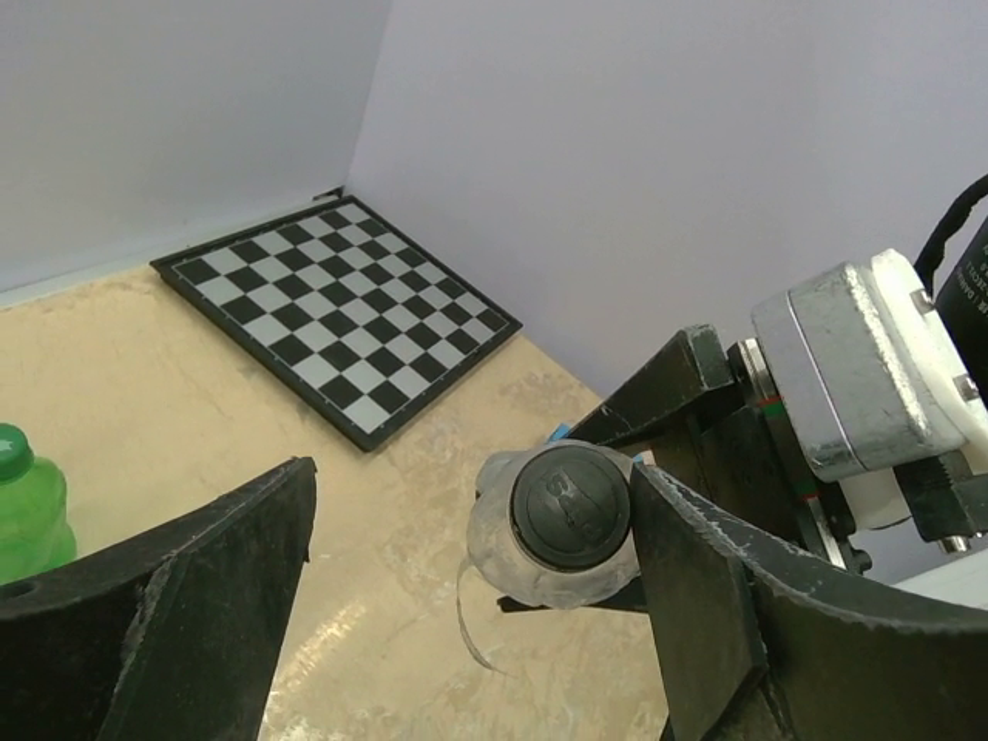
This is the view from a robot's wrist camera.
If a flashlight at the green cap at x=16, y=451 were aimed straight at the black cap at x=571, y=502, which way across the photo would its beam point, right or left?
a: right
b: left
a: right

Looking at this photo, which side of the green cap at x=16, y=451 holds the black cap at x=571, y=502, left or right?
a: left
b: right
b: right

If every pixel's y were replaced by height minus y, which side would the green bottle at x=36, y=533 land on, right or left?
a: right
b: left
b: left

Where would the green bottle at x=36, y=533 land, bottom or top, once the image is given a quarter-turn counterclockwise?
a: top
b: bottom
b: bottom

